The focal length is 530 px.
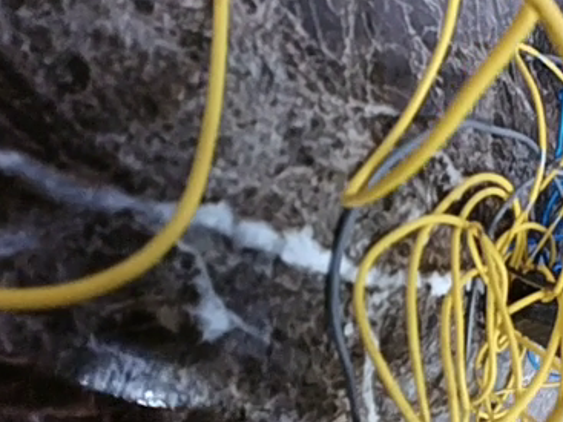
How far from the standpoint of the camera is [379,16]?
9.1cm

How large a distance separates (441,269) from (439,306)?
11 millimetres

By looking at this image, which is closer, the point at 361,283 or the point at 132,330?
the point at 132,330

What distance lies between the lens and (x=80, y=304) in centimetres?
6.4

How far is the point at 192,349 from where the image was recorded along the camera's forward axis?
7.7 centimetres

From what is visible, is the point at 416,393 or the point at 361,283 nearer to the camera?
the point at 361,283

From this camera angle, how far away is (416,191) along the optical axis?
11.0 centimetres

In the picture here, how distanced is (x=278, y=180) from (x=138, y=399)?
4.0cm

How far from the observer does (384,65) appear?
0.309ft

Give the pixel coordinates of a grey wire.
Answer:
(338, 309)

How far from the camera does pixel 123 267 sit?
0.219 feet

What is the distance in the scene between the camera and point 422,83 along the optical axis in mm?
101

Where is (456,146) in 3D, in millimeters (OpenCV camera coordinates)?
(41, -15, 118)

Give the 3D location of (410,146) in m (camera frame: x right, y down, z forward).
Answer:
(0.026, -0.013, 0.104)

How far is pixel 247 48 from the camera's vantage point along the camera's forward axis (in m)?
0.073

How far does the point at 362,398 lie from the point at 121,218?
7.3 centimetres

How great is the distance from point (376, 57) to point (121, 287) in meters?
0.059
